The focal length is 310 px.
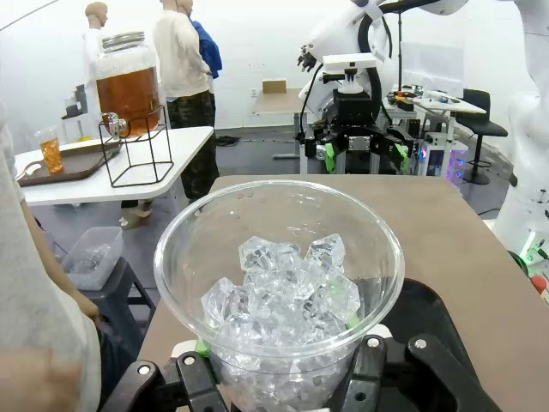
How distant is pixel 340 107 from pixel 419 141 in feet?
7.00

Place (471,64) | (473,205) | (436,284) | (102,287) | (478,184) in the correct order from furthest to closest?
(471,64) → (478,184) → (473,205) → (102,287) → (436,284)

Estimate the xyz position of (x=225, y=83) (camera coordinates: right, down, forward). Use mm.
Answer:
(-698, -1696, 3436)

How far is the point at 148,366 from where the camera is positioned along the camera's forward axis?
0.317ft

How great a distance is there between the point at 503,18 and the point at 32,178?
13.571ft

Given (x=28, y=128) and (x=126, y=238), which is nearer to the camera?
(x=126, y=238)

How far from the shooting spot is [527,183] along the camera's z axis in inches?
21.09

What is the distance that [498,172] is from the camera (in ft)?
9.29

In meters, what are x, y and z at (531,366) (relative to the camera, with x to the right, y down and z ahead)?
(0.320, 0.184, 0.273)

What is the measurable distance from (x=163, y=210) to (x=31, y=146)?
115.06 inches

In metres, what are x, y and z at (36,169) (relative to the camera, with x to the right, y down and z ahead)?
(-0.872, -0.193, 0.836)

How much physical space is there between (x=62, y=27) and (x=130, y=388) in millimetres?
4300

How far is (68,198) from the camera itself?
666 mm

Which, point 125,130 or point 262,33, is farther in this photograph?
point 262,33

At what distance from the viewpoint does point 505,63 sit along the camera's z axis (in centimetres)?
242.6

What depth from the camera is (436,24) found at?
2838 mm

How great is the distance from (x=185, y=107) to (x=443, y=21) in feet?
10.53

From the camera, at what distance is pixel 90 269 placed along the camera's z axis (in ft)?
3.57

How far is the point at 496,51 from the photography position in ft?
8.22

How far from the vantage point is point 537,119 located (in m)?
0.46

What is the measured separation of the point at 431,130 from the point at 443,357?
262.9cm

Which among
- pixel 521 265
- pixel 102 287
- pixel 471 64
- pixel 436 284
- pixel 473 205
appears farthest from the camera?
pixel 471 64

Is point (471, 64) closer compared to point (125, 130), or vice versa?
point (125, 130)
